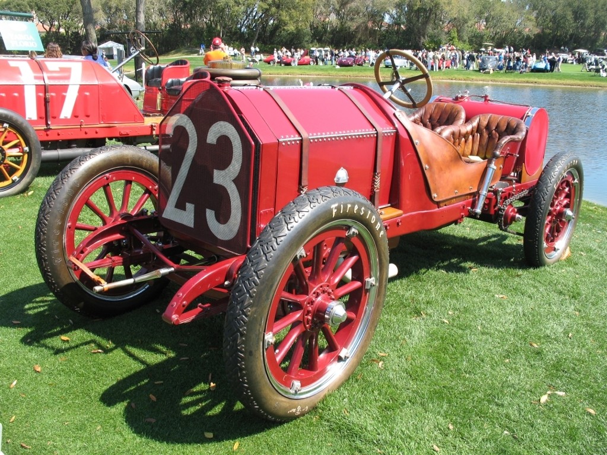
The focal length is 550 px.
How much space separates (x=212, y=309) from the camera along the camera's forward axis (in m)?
2.92

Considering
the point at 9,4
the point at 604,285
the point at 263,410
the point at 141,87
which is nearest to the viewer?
the point at 263,410

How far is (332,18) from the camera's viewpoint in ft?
233

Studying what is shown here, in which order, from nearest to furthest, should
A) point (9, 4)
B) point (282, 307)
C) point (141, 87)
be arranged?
point (282, 307) < point (141, 87) < point (9, 4)

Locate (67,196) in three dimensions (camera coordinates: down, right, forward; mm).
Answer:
(-196, -1470, 3412)

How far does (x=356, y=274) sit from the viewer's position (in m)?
3.13

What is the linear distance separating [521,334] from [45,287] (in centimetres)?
367

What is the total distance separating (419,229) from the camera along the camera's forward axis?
13.4ft

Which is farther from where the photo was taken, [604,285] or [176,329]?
[604,285]

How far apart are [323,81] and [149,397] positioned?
31.4 m

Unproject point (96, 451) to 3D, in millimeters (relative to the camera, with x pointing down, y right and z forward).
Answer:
(1105, -1020, 2695)

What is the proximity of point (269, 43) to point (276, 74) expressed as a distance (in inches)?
1185

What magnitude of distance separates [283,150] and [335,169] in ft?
1.76

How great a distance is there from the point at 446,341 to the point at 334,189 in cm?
168

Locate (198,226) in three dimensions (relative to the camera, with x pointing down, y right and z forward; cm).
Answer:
(0, -66, 341)

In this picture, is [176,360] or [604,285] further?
[604,285]

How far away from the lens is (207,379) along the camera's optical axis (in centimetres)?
328

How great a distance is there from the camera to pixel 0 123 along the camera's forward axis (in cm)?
631

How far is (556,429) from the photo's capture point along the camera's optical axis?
301 cm

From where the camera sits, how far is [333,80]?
111ft

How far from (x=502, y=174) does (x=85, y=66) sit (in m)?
5.84

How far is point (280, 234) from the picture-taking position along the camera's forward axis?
2.53 metres

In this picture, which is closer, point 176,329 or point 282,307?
point 282,307
